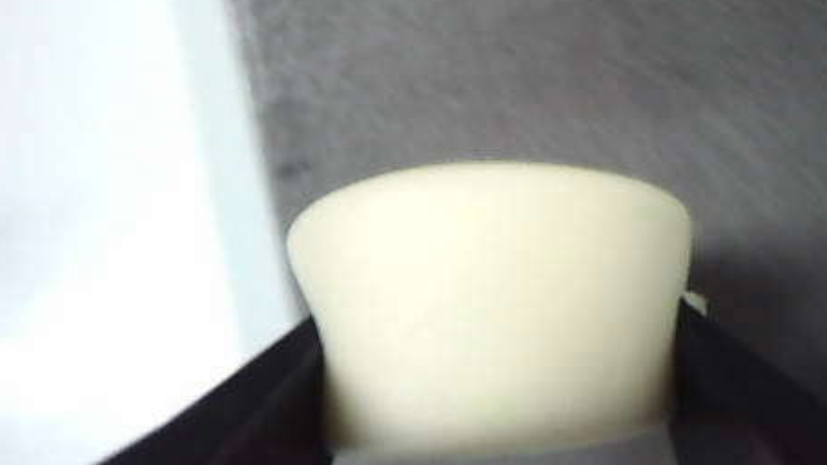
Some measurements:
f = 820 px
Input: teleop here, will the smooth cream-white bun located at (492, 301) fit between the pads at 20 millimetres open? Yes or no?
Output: No
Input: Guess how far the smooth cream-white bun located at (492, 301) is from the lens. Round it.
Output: 9 centimetres
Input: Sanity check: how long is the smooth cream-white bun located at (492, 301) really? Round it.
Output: 5 centimetres
